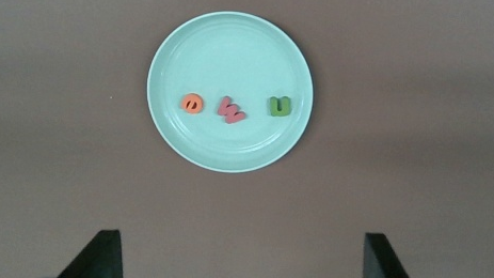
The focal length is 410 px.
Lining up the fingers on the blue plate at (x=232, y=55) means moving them 0.036 m left and 0.064 m up.
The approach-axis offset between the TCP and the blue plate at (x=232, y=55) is 0.348 m.
